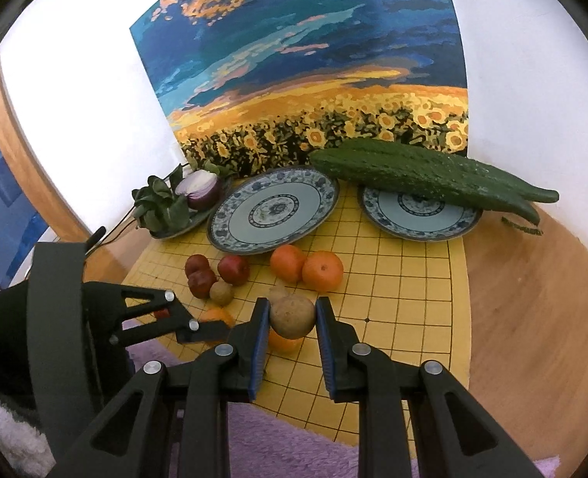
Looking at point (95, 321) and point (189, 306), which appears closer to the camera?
point (95, 321)

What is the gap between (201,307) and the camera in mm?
234

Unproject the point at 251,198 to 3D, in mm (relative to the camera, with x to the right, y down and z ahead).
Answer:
(-62, -58, 340)

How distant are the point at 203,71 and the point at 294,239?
0.986 feet

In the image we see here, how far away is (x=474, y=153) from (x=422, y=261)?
19.5 cm

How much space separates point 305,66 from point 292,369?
330 millimetres

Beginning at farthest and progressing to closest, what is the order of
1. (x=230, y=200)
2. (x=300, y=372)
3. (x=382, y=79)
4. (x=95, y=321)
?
(x=230, y=200) > (x=382, y=79) > (x=300, y=372) > (x=95, y=321)

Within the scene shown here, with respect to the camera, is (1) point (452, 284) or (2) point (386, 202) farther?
(2) point (386, 202)

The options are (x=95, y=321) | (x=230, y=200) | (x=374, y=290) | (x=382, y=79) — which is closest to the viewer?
(x=95, y=321)

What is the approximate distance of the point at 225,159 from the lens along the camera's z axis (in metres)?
0.40

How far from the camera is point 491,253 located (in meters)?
0.17

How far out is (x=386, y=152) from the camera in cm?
24.9

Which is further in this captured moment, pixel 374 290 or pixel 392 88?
pixel 392 88

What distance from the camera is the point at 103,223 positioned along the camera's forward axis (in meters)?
0.49

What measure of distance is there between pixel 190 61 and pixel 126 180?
35.0 cm

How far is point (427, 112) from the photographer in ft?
0.77

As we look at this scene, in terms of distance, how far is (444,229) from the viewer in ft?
0.66

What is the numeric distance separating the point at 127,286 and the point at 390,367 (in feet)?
0.56

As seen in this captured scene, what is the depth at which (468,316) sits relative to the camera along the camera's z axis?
142mm

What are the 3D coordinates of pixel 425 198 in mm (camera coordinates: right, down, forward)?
(147, -46, 237)

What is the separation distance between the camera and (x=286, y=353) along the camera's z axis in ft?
0.57

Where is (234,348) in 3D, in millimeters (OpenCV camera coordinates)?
(-21, 39, 77)

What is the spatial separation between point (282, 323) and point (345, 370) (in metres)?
0.04
